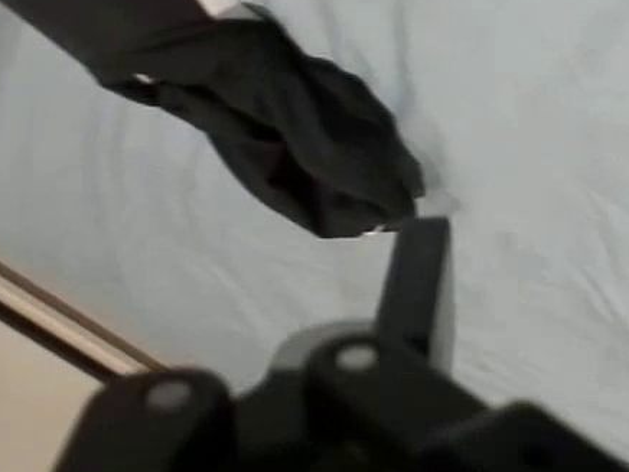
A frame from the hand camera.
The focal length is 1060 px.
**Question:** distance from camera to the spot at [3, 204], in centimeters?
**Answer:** Roughly 113.9 cm.

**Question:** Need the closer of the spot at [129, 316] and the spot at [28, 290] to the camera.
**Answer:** The spot at [129, 316].

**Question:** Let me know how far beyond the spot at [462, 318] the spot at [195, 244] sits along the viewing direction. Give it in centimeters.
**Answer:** Roughly 14.8 cm.

